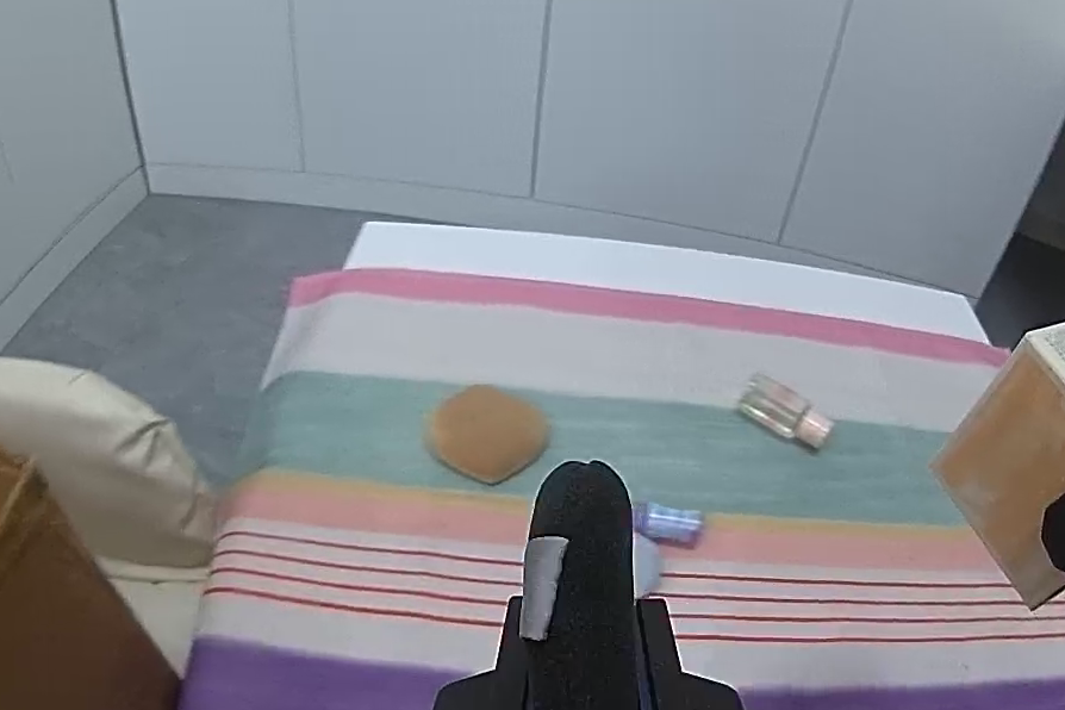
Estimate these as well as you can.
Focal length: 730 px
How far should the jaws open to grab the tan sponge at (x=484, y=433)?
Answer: 6.8 cm
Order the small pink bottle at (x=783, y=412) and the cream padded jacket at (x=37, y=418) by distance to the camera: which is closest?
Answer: The cream padded jacket
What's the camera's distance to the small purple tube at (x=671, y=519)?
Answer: 38.6 cm
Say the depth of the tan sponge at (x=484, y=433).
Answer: 41.8 cm
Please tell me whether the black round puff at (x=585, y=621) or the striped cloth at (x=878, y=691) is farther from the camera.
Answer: The striped cloth
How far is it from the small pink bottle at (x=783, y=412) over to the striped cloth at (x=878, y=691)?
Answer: 18.5 cm
